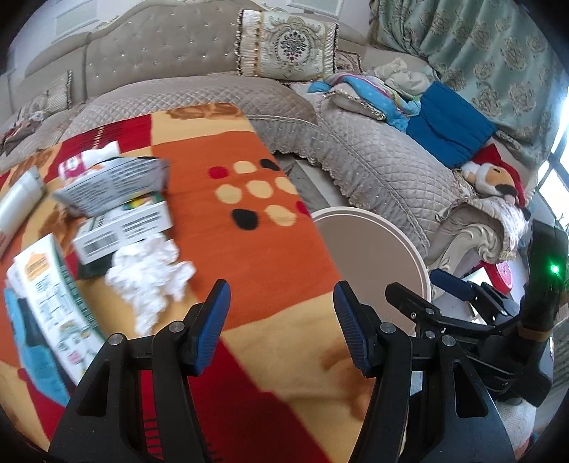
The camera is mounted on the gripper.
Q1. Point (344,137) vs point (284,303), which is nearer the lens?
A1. point (284,303)

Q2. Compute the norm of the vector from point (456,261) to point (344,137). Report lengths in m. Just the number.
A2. 0.706

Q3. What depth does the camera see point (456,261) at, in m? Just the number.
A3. 0.534

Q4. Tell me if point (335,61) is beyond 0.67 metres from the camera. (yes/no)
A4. yes

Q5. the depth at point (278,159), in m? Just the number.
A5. 1.190

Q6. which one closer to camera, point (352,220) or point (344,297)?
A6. point (344,297)

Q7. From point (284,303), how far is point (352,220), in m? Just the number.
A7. 0.257

